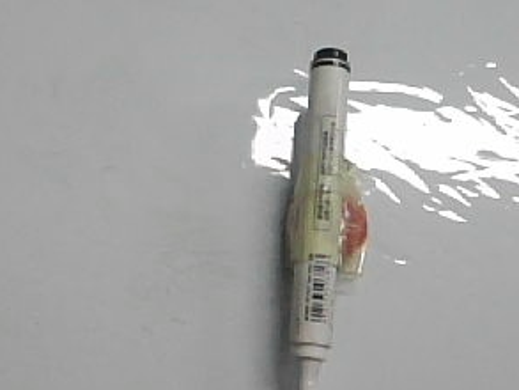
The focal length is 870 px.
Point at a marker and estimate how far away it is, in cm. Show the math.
Pixel: (317, 137)
Endpoints: (290, 235), (341, 237)
Apparent size = sqrt((341 - 290)**2 + (237 - 235)**2) = 51 px
Physical size ~ 1.8 cm
Depth = focal length * physical size / apparent size = 870 * 1.8 / 51 = 30.7 cm
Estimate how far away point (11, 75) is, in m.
0.34
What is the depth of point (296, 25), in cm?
36.1
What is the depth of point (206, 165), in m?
0.34
